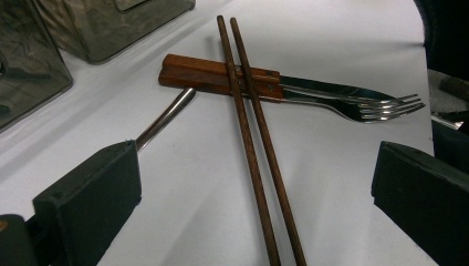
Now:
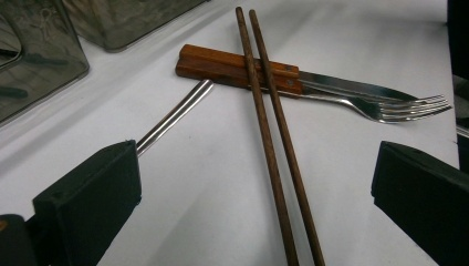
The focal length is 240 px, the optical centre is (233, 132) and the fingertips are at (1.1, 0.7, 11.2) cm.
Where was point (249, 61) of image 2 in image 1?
[231, 68]
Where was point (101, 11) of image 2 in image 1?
[82, 24]
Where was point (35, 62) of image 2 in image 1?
[17, 78]
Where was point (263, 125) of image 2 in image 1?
[245, 131]
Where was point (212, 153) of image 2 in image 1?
[196, 160]
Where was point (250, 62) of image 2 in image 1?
[231, 69]
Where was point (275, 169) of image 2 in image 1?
[257, 172]
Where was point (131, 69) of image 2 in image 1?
[114, 80]
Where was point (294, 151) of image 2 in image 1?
[275, 154]
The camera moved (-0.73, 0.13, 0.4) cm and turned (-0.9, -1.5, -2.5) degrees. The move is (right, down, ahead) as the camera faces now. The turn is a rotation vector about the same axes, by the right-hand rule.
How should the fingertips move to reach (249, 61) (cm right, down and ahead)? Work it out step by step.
Match in image 1: (231, 68)
Lens distortion: small
With the camera's turn undone = (231, 68) rotated by (0.9, 1.5, 2.5) degrees = (240, 64)
Disparity in x = 240 - 249 = -9 px, too small to triangulate
Depth ≈ 18.5 cm
Right of the camera = (x - centre x) · depth / focal length = (249 - 233) · 18.5 / 240 = 1.2 cm
Down from the camera = (y - centre y) · depth / focal length = (61 - 132) · 18.5 / 240 = -5.5 cm
From the fingertips = (right, down, depth) - fingertips = (1.2, -5.5, 18.5) - (1.1, 0.7, 11.2) = (0.1, -6.2, 7.3) cm
Would the fingertips close on that exact spot? no
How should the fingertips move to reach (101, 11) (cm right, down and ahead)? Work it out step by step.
Match in image 1: (82, 24)
Lens distortion: small
With the camera's turn undone = (82, 24) rotated by (0.9, 1.5, 2.5) degrees = (94, 15)
Disparity in x = 94 - 101 = -7 px, too small to triangulate
Depth ≈ 17.2 cm
Right of the camera = (x - centre x) · depth / focal length = (101 - 233) · 17.2 / 240 = -9.5 cm
Down from the camera = (y - centre y) · depth / focal length = (11 - 132) · 17.2 / 240 = -8.7 cm
From the fingertips = (right, down, depth) - fingertips = (-9.5, -8.7, 17.2) - (1.1, 0.7, 11.2) = (-10.6, -9.4, 6.0) cm
Would the fingertips close on that exact spot? no
